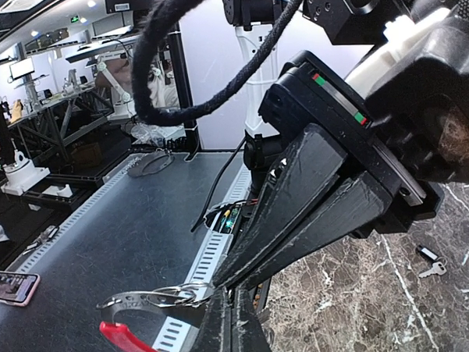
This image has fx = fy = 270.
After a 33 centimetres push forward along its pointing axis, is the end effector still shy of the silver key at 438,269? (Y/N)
N.
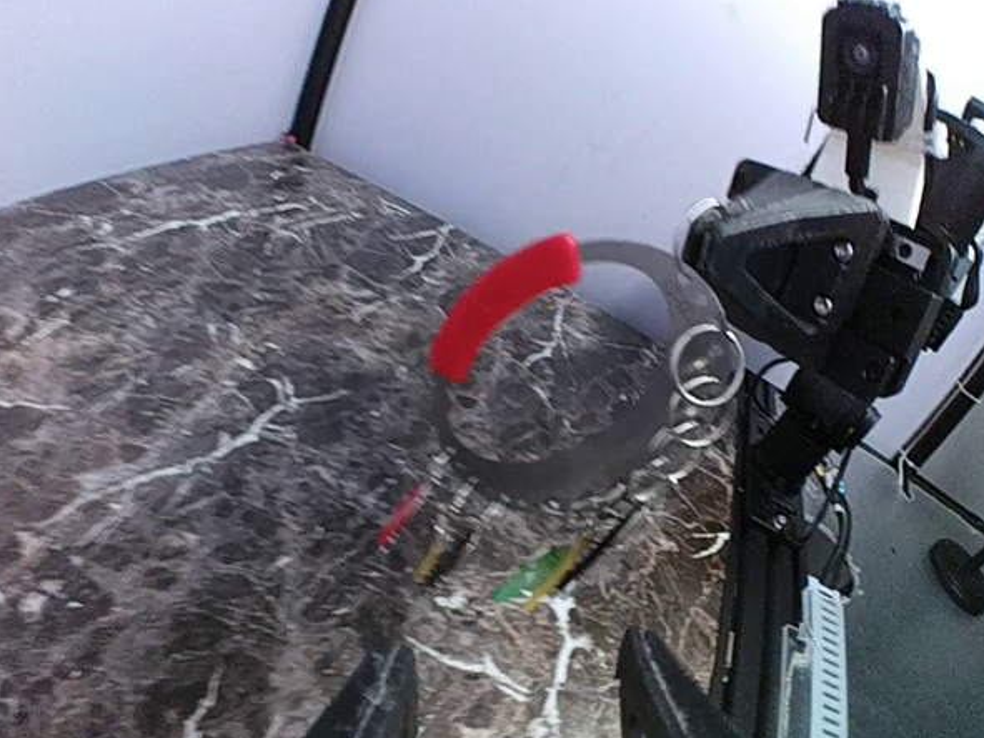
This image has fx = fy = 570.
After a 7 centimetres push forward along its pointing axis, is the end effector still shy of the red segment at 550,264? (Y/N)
Y.
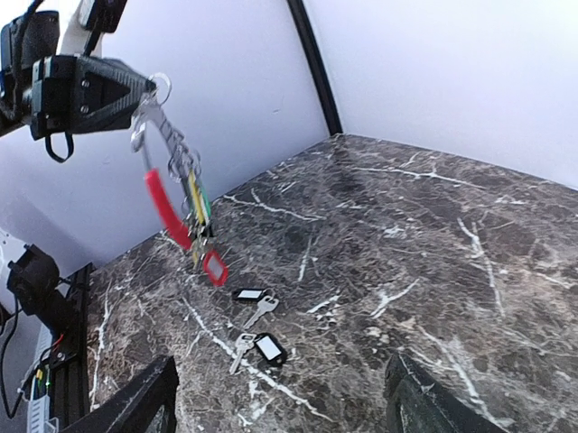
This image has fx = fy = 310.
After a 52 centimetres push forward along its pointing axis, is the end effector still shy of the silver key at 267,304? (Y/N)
N.
